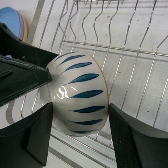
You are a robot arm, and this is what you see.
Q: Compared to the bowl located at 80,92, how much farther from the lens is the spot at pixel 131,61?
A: 16 centimetres
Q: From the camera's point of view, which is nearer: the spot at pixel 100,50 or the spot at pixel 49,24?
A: The spot at pixel 100,50
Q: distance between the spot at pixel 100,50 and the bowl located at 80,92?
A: 22 centimetres
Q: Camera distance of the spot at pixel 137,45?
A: 30 centimetres
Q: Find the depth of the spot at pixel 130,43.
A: 30 centimetres
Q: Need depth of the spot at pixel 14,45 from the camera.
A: 21 centimetres
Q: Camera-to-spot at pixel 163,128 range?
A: 25 centimetres
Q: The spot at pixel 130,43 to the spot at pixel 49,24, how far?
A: 26 centimetres
